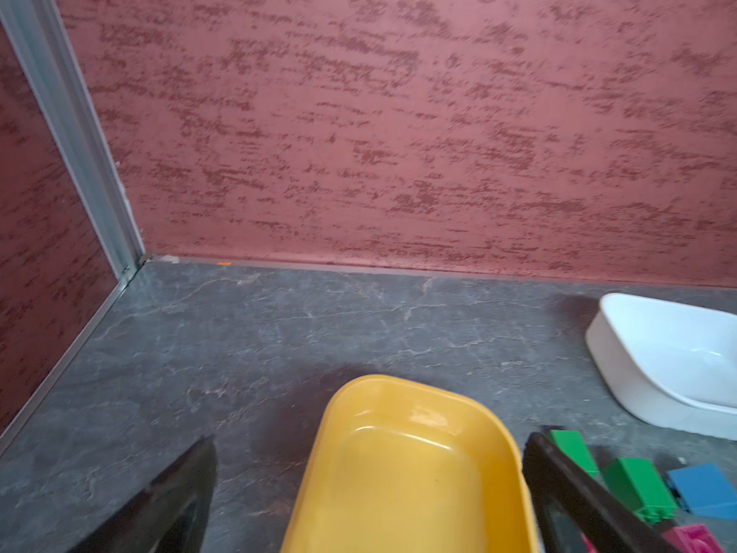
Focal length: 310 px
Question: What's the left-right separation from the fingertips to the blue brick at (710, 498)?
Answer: 32.1 centimeters right.

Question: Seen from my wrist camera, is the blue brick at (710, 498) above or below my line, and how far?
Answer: 21.8 centimeters down.

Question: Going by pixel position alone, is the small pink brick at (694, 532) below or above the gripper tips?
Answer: Below.

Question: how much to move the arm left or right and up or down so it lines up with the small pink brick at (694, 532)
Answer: 28.4 centimeters right, 22.1 centimeters down.

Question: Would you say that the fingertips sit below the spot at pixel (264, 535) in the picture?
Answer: No.

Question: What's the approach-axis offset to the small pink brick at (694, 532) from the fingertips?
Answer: ~8.2 centimeters.

